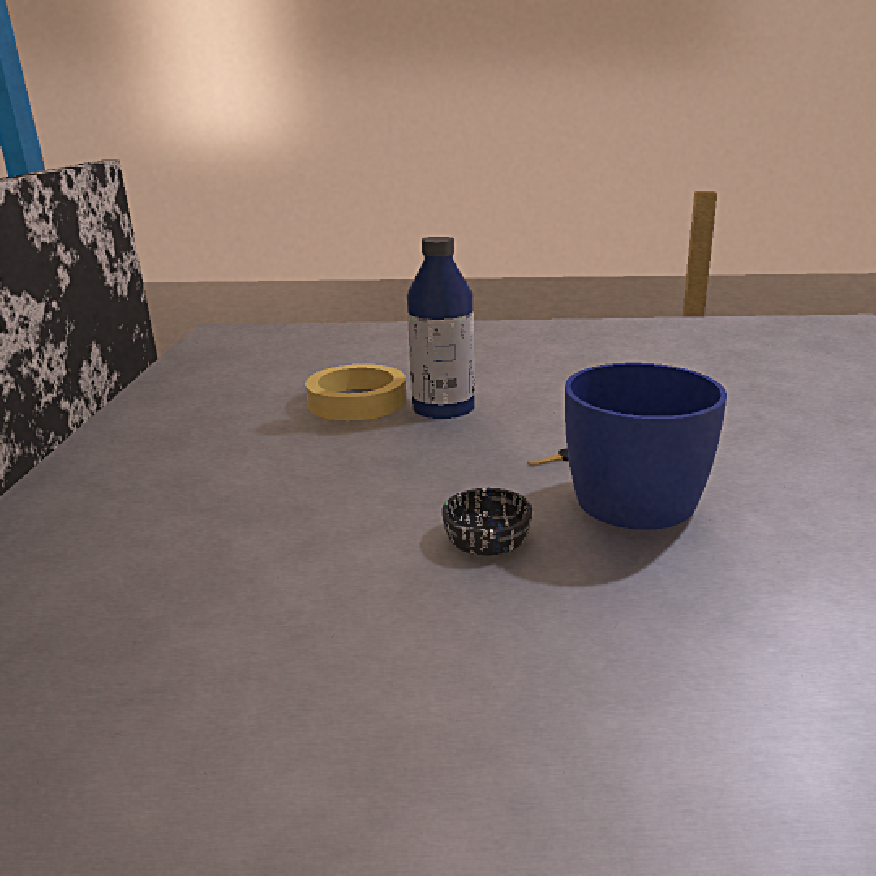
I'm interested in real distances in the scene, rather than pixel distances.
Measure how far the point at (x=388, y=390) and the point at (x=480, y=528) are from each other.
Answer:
25.1 cm.
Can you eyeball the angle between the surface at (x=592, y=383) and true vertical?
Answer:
1°.
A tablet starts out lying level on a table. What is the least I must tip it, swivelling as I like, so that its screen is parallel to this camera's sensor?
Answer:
66°.
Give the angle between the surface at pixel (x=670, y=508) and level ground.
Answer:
77°.
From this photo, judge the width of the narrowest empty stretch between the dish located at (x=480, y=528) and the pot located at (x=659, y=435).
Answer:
4.2 cm.
